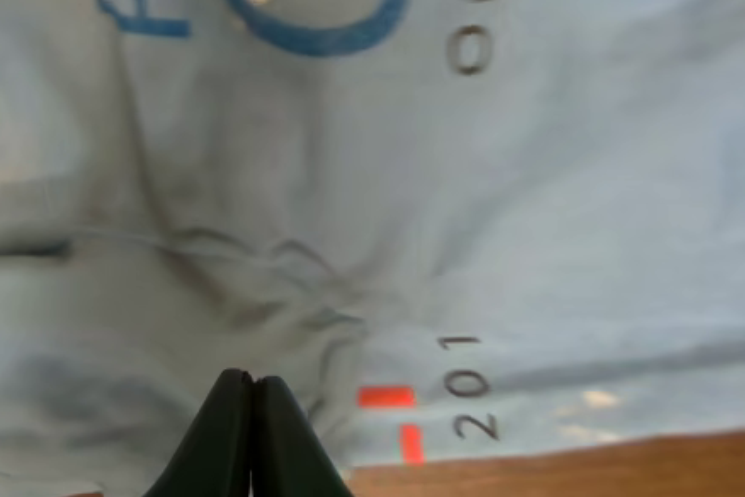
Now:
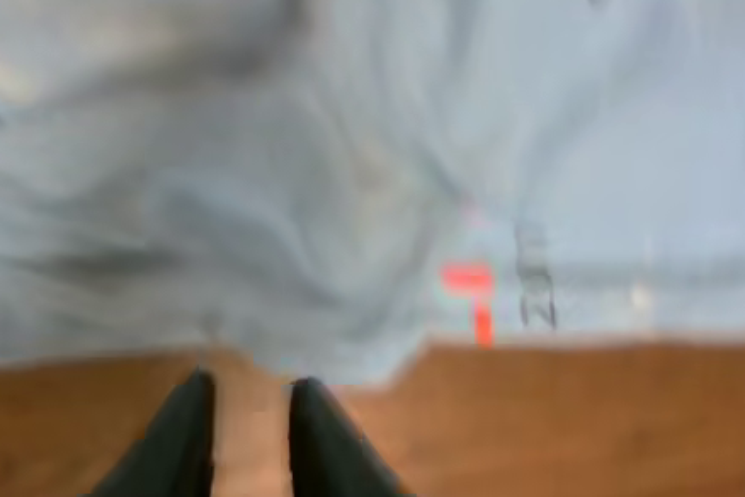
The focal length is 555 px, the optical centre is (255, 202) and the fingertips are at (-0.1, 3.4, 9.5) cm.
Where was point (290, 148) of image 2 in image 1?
[147, 298]
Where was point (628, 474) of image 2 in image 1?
out of view
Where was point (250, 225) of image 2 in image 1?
[124, 382]
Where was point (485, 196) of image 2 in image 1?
[394, 311]
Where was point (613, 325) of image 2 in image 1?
[568, 433]
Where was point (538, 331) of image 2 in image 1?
[478, 448]
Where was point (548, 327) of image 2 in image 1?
[489, 439]
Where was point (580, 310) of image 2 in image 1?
[525, 418]
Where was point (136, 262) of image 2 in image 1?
[19, 433]
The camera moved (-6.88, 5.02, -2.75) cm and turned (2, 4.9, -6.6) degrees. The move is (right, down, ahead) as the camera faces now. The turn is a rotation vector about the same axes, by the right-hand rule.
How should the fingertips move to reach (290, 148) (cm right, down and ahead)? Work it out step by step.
Same point in image 1: (147, 298)
Lens distortion: small
Without the rotation = (147, 298) rotated by (-2, -4.9, 6.6) degrees = (84, 304)
Shift in x = 84 − 290 = -206 px
Pixels from centre = 84 − 255 = -171 px
Depth = (focal length × move right − pixels from centre × move ahead) / shift = (555 × (-6.88) − (-171) × (-2.75)) / (-206) = (-3818.4 − 470.25) / (-206) = -4288.65 / (-206) = 20.8 cm
Right of the camera = (x − centre x) × depth / focal length = (290 − 255) × 20.8 / 555 = 1.3 cm
Down from the camera = (y − centre y) × depth / focal length = (148 − 202) × 20.8 / 555 = -2.0 cm
Offset = (right, down, depth) − fingertips = (1.3, -2.0, 20.8) − (-0.1, 3.4, 9.5) = (1.4, -5.4, 11.3) cm
Would the fingertips close on that exact spot? no
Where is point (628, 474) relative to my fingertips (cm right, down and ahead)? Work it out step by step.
Same point in image 1: out of view, so can't triangulate
Depth by eye ≈ 25.3 cm
Right of the camera ≈ 17.3 cm
Down from the camera ≈ 12.6 cm
Offset = (right, down, depth) − fingertips = (17.3, 12.6, 25.3) − (-0.1, 3.4, 9.5) = (17.4, 9.2, 15.8) cm
Would the fingertips close on that exact spot? no
